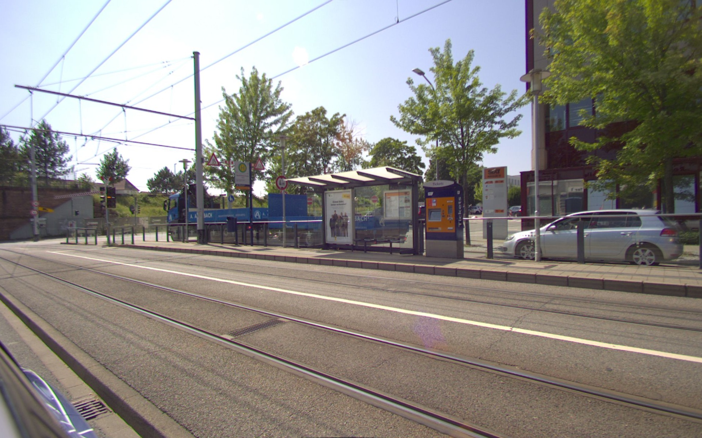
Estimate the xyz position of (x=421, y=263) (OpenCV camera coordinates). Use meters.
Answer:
(1.67, 0.99, 8.08)

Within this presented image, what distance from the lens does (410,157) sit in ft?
186

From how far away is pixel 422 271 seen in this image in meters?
7.95

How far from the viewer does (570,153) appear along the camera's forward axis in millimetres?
19203

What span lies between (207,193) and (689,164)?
24.2 meters

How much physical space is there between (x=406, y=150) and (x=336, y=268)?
164 feet

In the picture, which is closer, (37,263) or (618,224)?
(618,224)

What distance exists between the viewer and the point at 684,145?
34.3 feet

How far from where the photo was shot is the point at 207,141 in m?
25.5

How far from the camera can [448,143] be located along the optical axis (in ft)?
53.8

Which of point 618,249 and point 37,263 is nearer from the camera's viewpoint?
point 618,249

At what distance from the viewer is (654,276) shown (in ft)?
18.2

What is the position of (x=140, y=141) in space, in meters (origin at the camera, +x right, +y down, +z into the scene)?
(-9.52, -3.43, 16.90)

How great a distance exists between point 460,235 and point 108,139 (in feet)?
49.9

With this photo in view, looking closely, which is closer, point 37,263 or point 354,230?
point 354,230

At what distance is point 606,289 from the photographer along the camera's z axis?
563 cm

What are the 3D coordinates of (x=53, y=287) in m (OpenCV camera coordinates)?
(-6.31, 1.46, 7.89)

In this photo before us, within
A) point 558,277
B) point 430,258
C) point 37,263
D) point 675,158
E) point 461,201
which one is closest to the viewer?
point 558,277

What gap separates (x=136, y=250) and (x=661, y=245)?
20.2 metres

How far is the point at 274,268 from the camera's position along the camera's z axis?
9.56 m

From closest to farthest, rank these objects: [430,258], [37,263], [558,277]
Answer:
1. [558,277]
2. [430,258]
3. [37,263]

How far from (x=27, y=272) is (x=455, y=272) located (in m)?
12.2

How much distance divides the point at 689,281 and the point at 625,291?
32.0 inches
